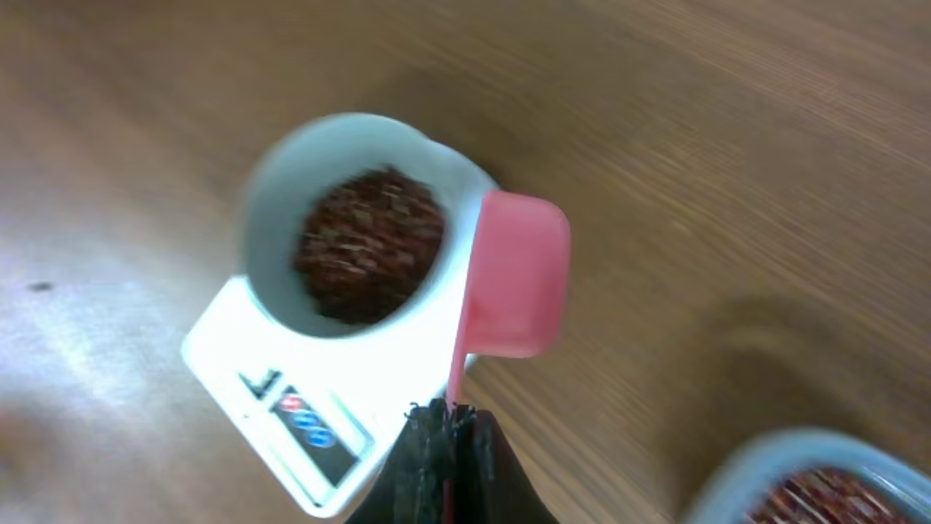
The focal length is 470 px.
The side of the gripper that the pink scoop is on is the right.
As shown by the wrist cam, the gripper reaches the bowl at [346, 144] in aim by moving up.
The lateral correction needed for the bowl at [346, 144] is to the left.
